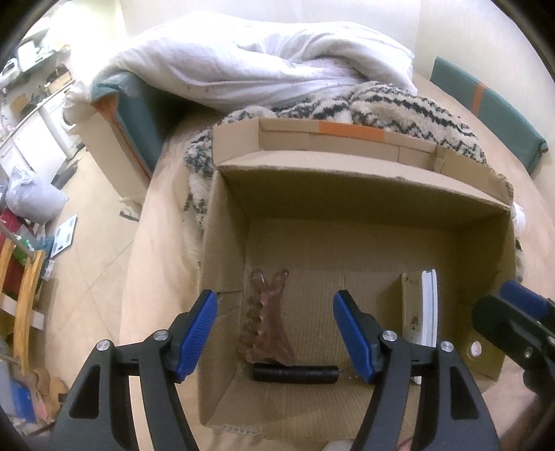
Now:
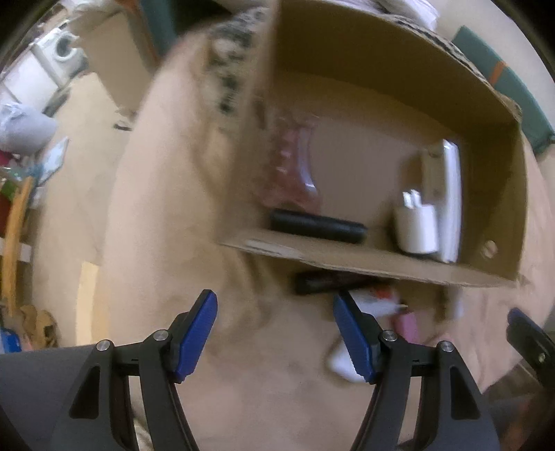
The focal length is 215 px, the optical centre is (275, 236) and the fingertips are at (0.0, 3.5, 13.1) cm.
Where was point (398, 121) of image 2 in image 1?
[375, 251]
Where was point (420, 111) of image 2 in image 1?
[400, 226]
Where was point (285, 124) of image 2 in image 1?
[258, 285]
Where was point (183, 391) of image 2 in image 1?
out of view
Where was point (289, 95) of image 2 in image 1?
[261, 250]
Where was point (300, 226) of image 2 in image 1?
[276, 377]
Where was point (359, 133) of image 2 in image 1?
[331, 279]
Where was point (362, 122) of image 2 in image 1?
[335, 265]
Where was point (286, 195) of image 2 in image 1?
[263, 353]
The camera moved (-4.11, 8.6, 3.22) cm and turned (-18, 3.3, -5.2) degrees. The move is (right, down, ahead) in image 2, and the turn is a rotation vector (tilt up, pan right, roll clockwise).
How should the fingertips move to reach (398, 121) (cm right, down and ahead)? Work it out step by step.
Match in image 1: (375, 251)
Lens distortion: too large to triangulate
Depth by eye ≈ 18.7 cm
Right of the camera ≈ 13.9 cm
Down from the camera ≈ -12.9 cm
Offset = (right, down, depth) - fingertips = (13.9, -12.9, 18.7) - (0.0, 3.5, 13.1) = (13.9, -16.4, 5.6) cm
Between the fingers? no
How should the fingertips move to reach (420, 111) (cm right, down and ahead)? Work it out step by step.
Match in image 1: (400, 226)
Lens distortion: too large to triangulate
Depth by eye ≈ 18.3 cm
Right of the camera ≈ 17.8 cm
Down from the camera ≈ -15.3 cm
Offset = (right, down, depth) - fingertips = (17.8, -15.3, 18.3) - (0.0, 3.5, 13.1) = (17.8, -18.8, 5.2) cm
Between the fingers? no
